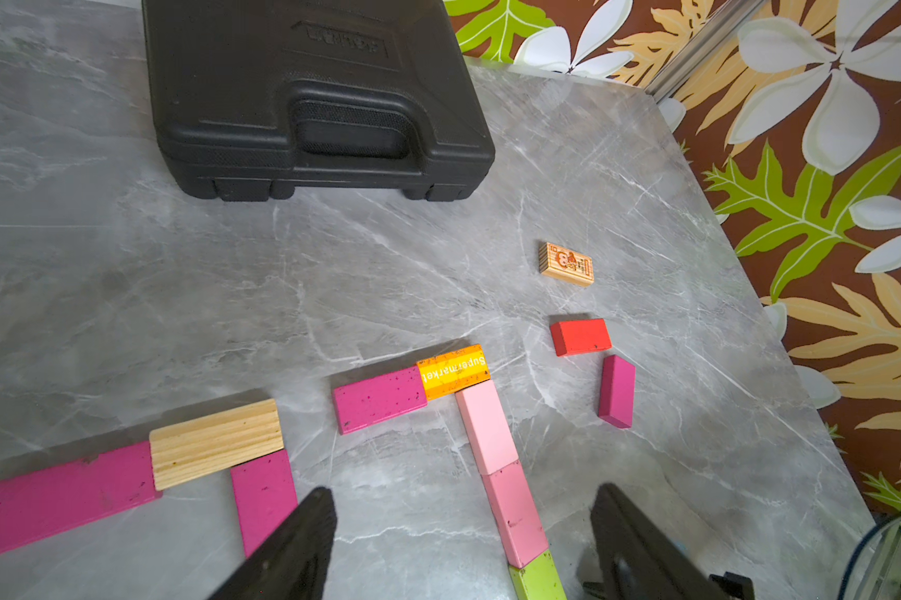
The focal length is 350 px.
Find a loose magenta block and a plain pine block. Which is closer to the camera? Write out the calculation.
Loose magenta block: pixel (617, 391), depth ~ 33.6 cm
Plain pine block: pixel (216, 443), depth ~ 19.4 cm
Compare the depths: 19.4 < 33.6
Closer: plain pine block
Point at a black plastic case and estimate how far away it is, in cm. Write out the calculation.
Pixel: (312, 97)
Edges: (150, 100), (478, 100)
Span in the image = 478 - 150 = 328 px
True span ~ 22.6 cm
Distance from the camera = focal length * true span / span in the image = 350 * 22.6 / 328 = 24.1 cm
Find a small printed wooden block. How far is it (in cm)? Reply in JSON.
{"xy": [566, 263], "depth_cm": 36.4}
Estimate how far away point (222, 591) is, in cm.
6.2
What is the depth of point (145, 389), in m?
0.200
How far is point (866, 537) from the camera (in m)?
0.455
